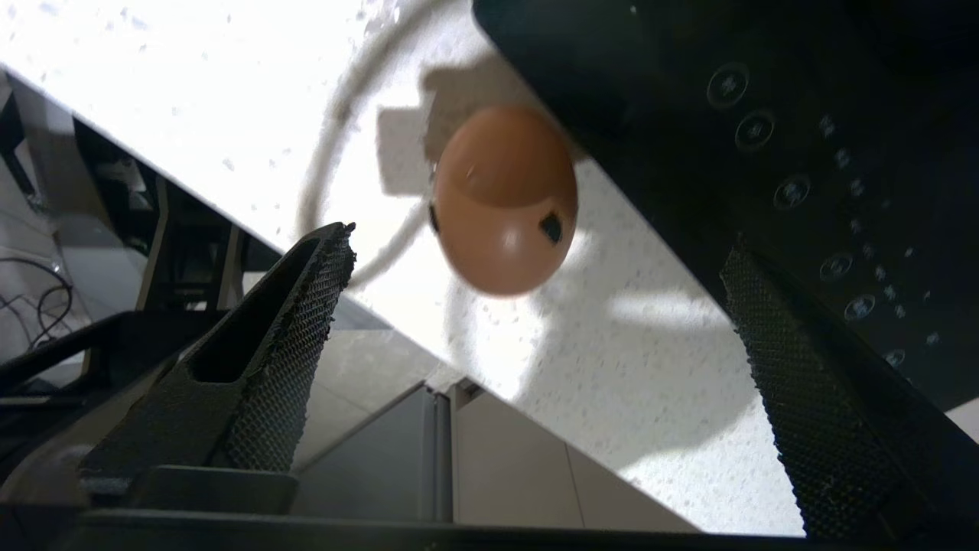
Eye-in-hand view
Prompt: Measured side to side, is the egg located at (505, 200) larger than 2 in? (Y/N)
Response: N

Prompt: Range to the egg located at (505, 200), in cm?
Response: 12.8 cm

